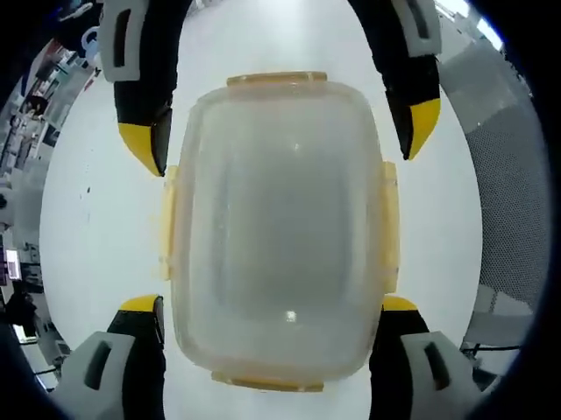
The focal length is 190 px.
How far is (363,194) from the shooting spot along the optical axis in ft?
0.501

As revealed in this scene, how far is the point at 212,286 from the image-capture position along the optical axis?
0.155 meters

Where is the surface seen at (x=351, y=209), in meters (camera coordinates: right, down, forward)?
(0.065, -0.002, 0.151)

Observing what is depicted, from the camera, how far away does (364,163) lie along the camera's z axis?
0.509 ft

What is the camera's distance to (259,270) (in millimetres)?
150

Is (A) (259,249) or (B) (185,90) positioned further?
(B) (185,90)

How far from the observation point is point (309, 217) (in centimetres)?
15.0

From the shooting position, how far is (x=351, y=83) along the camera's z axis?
6.54 inches

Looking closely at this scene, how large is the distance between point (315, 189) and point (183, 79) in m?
0.255

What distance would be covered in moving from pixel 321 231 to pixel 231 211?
7.9 centimetres

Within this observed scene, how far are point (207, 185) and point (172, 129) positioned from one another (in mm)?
99

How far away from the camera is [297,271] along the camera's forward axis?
0.477 ft

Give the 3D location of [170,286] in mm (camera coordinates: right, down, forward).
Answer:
(-108, 77, 158)

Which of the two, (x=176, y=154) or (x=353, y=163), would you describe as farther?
(x=176, y=154)

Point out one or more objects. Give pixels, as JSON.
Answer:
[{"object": "clear plastic food container", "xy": [279, 231]}, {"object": "yellow latches", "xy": [387, 227]}, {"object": "white table", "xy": [88, 227]}]

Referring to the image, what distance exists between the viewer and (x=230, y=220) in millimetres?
162

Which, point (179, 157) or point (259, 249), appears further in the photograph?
point (179, 157)

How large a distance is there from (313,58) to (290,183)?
18.4cm
